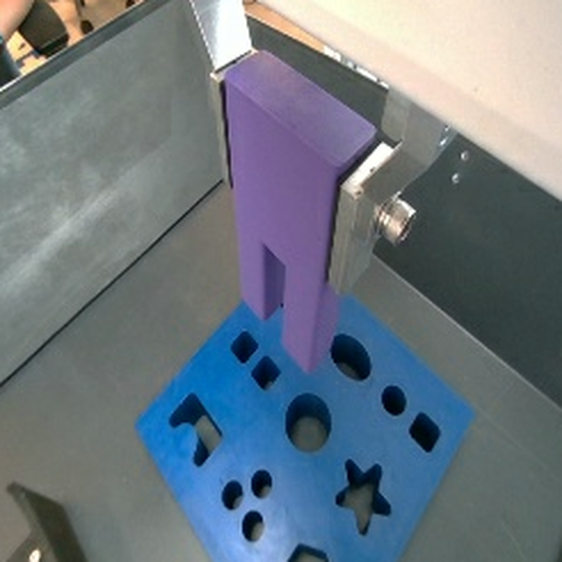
Query: The point at (414,451) and the point at (524,352): which one is nearer to the camera? Tell me briefly.
Result: The point at (414,451) is nearer the lens.
Query: For this image, determine the depth of the point at (467,435). Tell me briefly.
Result: The camera is 364 millimetres from the point at (467,435).
Query: Taking 600 millimetres as the threshold, is the point at (51,508) beyond it from the camera? True or false?
Result: False
